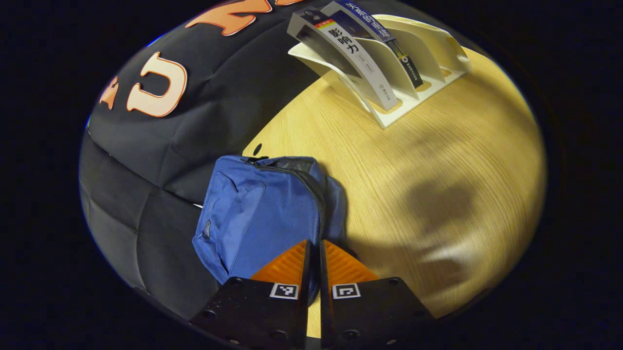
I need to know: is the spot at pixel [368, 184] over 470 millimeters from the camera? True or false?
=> False.
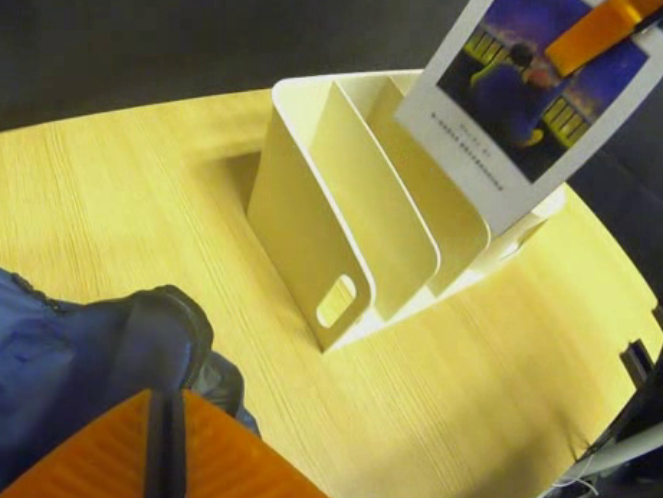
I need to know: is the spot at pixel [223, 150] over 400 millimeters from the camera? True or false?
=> True.
